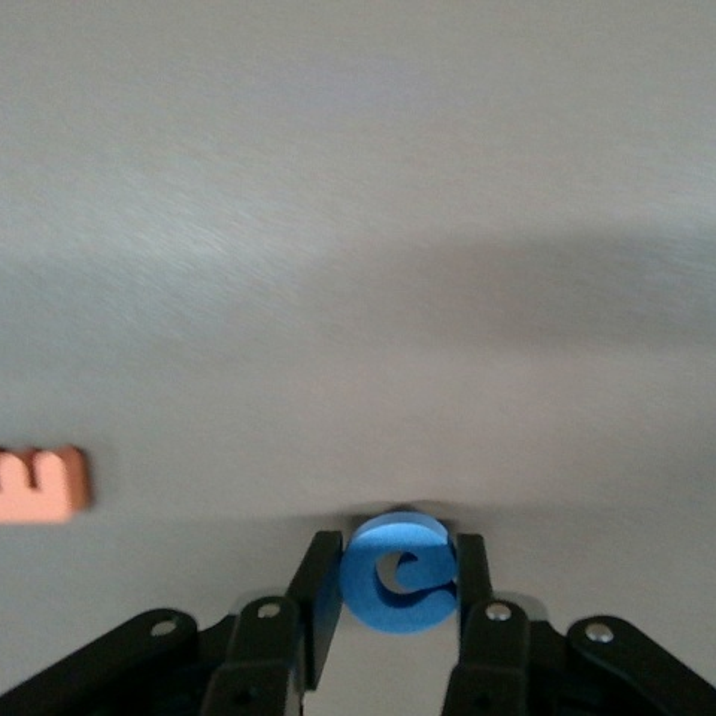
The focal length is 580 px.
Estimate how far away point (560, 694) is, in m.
0.106
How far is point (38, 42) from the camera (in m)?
0.149
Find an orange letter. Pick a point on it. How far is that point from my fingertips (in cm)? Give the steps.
Where the fingertips would meet: pixel (398, 582), depth ~ 16.4 cm
Orange letter: pixel (24, 484), depth ~ 16.1 cm
Forward = object depth - fingertip depth = 16.1 - 16.4 = -0.3 cm
Right of the fingertips ~ -10.5 cm
Down from the fingertips ~ -2.9 cm
Straight-line distance = sqrt(forward**2 + right**2 + down**2) = sqrt((-0.3)**2 + (-10.5)**2 + (-2.9)**2) = 10.9 cm
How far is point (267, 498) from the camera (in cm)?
16.7
